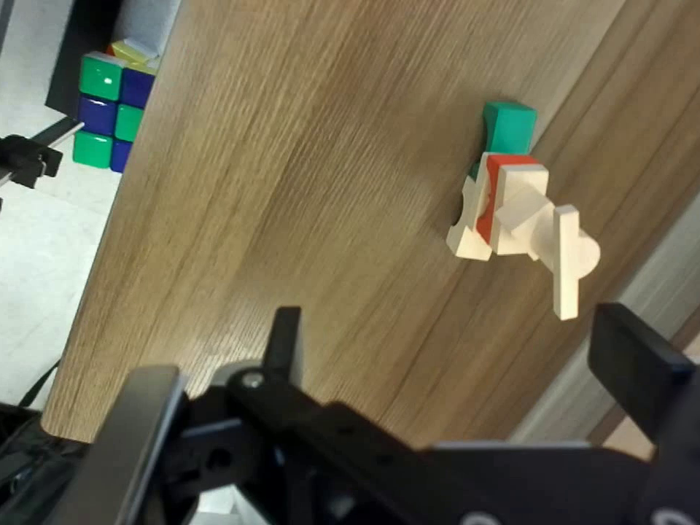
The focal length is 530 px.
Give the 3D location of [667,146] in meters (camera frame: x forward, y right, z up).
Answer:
(0.448, 0.268, 0.098)

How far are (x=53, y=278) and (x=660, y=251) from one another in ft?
4.031

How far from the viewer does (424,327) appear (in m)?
0.502

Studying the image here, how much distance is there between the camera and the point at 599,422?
57.4 centimetres

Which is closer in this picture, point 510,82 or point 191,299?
point 510,82

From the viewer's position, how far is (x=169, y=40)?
1.189 feet

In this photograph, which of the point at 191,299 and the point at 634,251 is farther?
the point at 634,251

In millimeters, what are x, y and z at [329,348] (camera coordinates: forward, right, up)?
(496, -18, -80)

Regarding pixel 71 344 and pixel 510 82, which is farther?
pixel 71 344

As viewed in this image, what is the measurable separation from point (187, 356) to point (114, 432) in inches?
15.70

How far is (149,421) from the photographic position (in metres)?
0.098

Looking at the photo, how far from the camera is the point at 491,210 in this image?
1.263 feet

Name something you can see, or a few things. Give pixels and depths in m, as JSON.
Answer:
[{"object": "green block", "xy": [510, 127], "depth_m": 0.391}]

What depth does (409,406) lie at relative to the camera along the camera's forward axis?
1.791ft

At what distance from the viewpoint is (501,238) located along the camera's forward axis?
360mm

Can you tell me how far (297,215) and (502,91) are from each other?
0.186 meters

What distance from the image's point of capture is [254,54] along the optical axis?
37.4 cm

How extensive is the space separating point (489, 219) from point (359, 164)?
0.109 meters
